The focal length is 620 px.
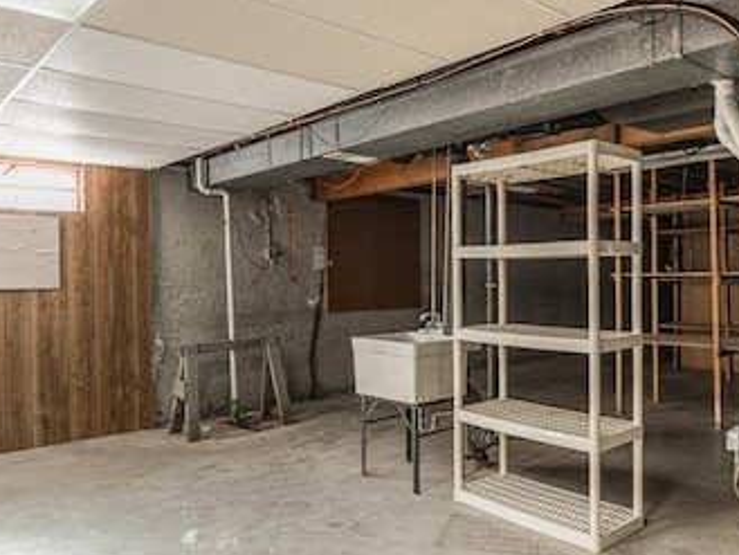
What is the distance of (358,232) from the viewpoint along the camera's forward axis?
687 cm

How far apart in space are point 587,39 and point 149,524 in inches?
120

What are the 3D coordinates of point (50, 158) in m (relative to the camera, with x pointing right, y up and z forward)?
(-2.32, 0.87, 4.92)

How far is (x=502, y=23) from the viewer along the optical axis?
2.37 m

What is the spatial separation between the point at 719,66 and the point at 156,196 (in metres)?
4.49

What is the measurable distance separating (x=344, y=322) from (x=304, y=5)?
15.4ft

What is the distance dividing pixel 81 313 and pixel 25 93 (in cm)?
226

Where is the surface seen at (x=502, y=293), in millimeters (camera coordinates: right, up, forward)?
(768, -91, 3487)

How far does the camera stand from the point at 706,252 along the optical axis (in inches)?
287

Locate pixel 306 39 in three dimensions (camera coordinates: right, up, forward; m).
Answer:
(-0.24, 0.95, 2.57)

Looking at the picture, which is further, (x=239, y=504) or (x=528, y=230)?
(x=528, y=230)

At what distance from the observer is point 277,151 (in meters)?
4.47

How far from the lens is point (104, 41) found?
2605 mm

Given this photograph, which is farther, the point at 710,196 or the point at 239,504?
the point at 710,196

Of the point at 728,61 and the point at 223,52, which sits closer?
the point at 728,61

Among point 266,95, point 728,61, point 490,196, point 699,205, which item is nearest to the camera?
point 728,61

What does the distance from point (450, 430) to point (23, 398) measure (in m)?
3.17

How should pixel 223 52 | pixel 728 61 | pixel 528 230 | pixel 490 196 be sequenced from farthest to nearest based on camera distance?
pixel 528 230 > pixel 490 196 > pixel 223 52 > pixel 728 61

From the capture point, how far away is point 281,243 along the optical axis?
6170mm

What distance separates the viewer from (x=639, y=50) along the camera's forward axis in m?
2.29

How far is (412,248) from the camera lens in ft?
24.3

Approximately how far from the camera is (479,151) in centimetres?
407

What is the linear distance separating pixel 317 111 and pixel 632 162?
1782 mm
